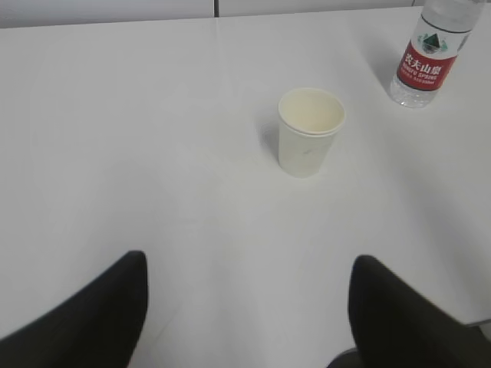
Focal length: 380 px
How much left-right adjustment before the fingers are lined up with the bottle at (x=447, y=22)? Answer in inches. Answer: 8.8 inches right
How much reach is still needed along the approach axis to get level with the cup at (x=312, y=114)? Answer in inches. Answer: ~12.5 inches
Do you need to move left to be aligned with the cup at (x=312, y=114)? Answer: Nope
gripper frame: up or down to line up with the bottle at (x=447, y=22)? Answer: Up
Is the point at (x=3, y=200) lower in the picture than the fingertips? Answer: Nope
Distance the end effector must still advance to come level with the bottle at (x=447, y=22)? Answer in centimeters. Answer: ~36.4 centimeters
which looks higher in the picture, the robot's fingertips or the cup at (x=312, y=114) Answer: The cup at (x=312, y=114)
